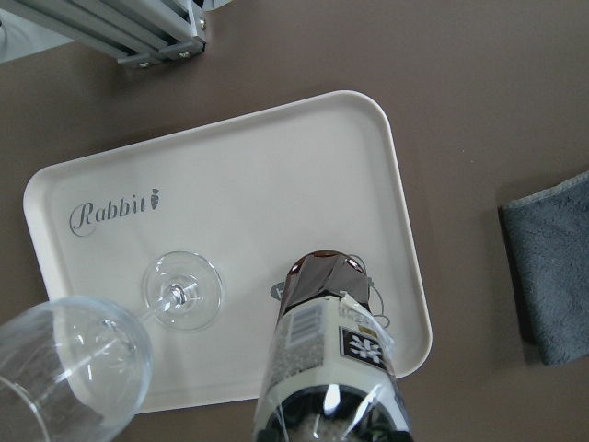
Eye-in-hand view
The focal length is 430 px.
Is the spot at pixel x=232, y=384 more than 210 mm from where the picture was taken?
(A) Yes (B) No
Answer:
A
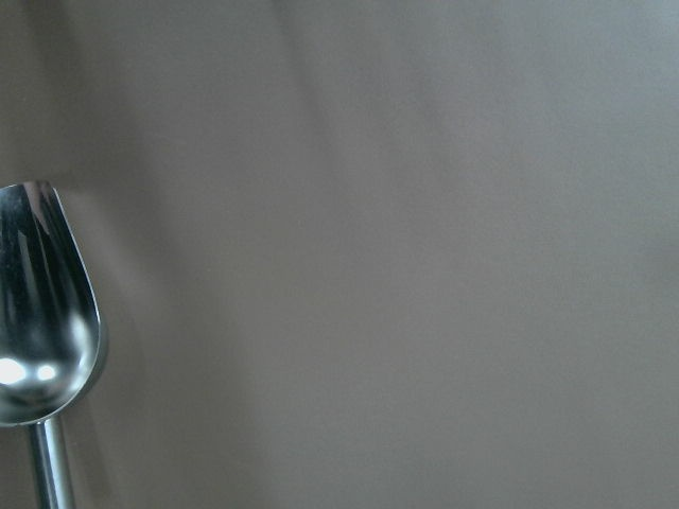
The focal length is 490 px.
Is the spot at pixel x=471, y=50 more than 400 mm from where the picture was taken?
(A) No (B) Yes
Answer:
A
